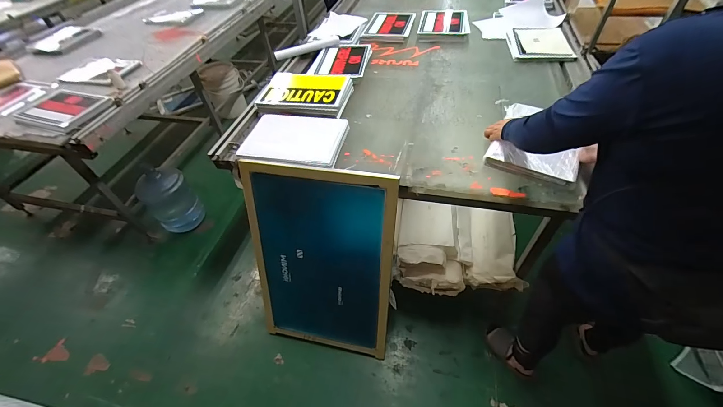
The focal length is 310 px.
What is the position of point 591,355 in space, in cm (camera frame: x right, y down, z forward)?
(97.6, 64.3, 129.4)

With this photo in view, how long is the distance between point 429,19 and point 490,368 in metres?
1.93

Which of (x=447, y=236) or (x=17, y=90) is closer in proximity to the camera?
(x=447, y=236)

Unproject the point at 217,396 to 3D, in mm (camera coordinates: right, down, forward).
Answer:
(-631, 850, 1342)

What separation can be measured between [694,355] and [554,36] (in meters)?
1.58

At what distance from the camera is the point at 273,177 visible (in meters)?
1.09

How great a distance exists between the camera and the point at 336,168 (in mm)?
1053

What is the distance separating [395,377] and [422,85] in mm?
1326

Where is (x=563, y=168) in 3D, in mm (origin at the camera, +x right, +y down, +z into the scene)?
(610, -106, 925)

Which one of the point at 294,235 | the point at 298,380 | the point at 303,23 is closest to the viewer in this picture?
the point at 294,235

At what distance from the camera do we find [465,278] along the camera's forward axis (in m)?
1.32

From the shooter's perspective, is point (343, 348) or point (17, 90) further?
point (17, 90)

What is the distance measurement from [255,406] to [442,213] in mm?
1174

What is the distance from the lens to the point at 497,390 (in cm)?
127.7

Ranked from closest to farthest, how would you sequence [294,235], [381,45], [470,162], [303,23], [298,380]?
1. [470,162]
2. [294,235]
3. [298,380]
4. [381,45]
5. [303,23]

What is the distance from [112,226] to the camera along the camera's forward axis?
1.99m

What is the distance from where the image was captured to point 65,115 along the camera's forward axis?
1.50 meters

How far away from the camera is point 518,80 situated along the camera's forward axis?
1396mm

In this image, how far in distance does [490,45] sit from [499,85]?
0.44 m

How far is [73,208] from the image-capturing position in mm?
2013

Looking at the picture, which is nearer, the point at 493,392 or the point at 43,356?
the point at 493,392

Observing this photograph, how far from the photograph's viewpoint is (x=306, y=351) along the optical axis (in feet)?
4.75

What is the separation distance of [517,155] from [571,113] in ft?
1.36
